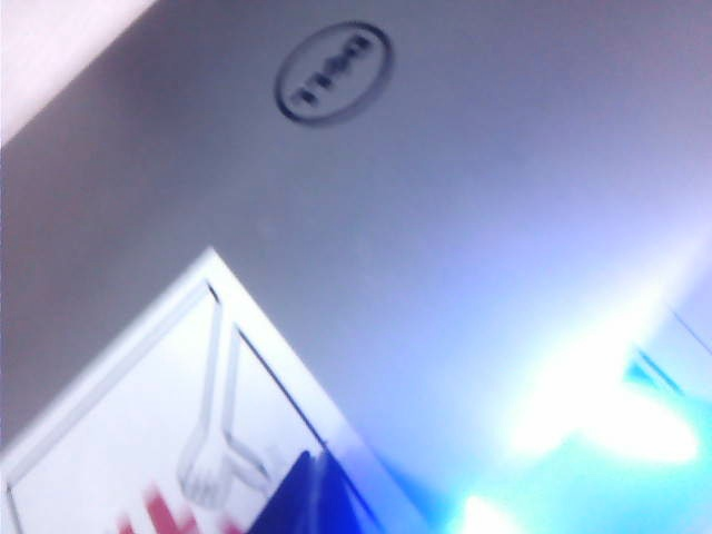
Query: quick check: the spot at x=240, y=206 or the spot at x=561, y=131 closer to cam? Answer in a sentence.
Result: When the spot at x=240, y=206 and the spot at x=561, y=131 are compared by distance to the camera, the closer is the spot at x=561, y=131.
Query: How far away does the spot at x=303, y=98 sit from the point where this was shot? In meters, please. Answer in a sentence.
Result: Seen from the camera, the spot at x=303, y=98 lies at a depth of 0.149 m.
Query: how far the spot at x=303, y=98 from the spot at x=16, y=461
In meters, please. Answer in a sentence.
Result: The 3D distance between the spot at x=303, y=98 and the spot at x=16, y=461 comes to 0.124 m.
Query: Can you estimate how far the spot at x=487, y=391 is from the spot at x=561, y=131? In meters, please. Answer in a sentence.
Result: In the real scene, the spot at x=561, y=131 and the spot at x=487, y=391 are separated by 0.061 m, point to point.
